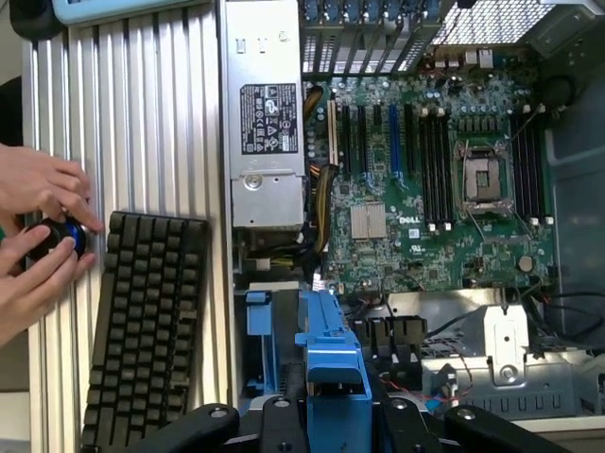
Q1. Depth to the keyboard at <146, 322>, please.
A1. 0.456 metres.

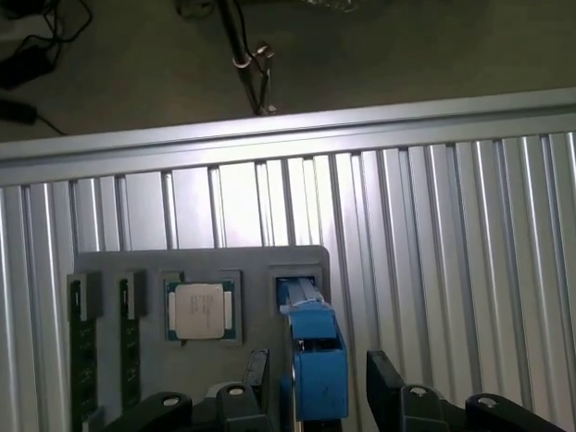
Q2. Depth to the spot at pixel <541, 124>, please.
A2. 0.302 metres.

